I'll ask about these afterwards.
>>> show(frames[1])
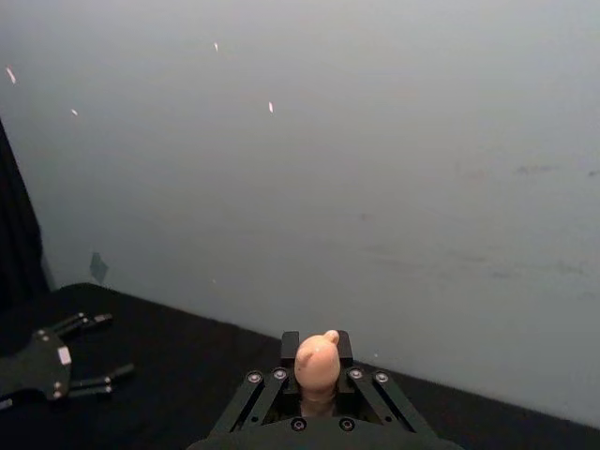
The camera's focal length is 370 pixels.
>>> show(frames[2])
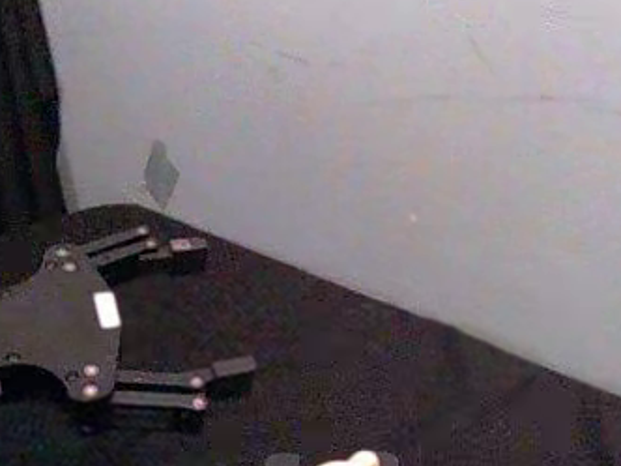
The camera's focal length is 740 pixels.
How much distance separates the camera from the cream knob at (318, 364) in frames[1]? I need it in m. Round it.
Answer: Estimated at 0.13 m.
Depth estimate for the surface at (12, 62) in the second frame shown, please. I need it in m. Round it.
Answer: The camera is 0.86 m from the surface at (12, 62) in the second frame shown.
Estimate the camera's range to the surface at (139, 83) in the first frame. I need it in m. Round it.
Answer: Estimated at 0.59 m.
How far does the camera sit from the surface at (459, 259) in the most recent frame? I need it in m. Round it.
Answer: That's 0.53 m.
